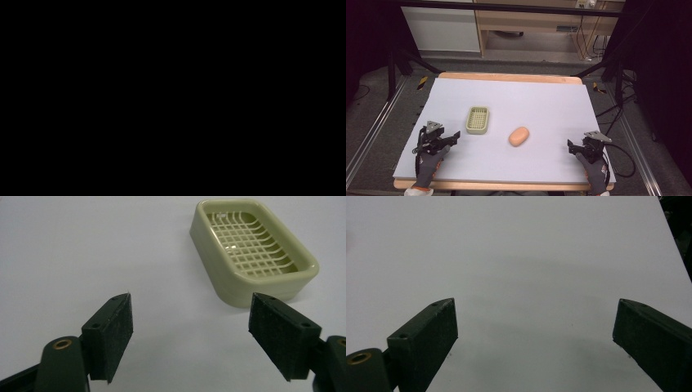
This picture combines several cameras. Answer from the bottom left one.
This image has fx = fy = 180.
(1) Tell me the width of the dish located at (252, 253) in the real world. Use inches. Tell me briefly.
Solution: 5.0 in, roughly.
